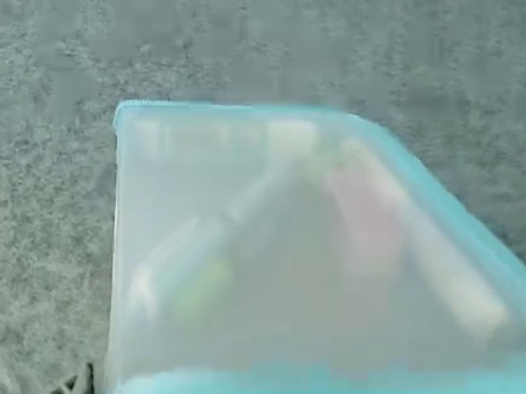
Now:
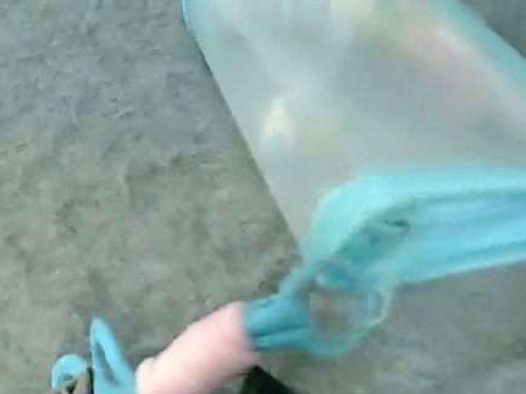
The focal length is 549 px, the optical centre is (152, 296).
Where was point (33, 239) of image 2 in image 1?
[101, 242]
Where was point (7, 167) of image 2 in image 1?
[85, 162]
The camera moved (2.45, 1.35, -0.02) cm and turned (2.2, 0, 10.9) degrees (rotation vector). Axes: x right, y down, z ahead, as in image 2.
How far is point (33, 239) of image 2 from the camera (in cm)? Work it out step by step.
In image 1: (101, 242)
Lens distortion: small
Without the rotation = (101, 242) rotated by (-2.2, 0, -10.9) degrees = (94, 274)
Shift in x = 94 − 33 = 61 px
Pixels from centre = 94 − 152 = -58 px
Depth = (focal length × move right − pixels from centre × move ahead) / shift = (549 × 2.45 − (-58) × (-0.02)) / 61 = (1345.05 − 1.16) / 61 = 1343.89 / 61 = 22.0 cm
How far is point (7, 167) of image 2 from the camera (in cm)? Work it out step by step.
In image 1: (85, 162)
Lens distortion: small
Without the rotation = (85, 162) rotated by (-2.2, 0, -10.9) degrees = (64, 199)
Shift in x = 64 − 7 = 57 px
Pixels from centre = 64 − 152 = -88 px
Depth = (focal length × move right − pixels from centre × move ahead) / shift = (549 × 2.45 − (-88) × (-0.02)) / 57 = (1345.05 − 1.76) / 57 = 1343.29 / 57 = 23.6 cm
